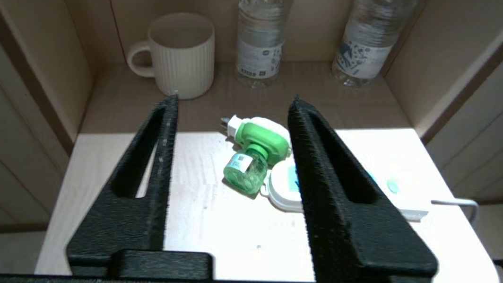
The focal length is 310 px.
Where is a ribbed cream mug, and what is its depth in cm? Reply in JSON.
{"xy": [182, 53], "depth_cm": 38.9}
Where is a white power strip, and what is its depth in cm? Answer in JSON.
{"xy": [408, 199], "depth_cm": 32.0}
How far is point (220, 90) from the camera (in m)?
0.464
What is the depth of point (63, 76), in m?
0.372
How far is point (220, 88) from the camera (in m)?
0.467
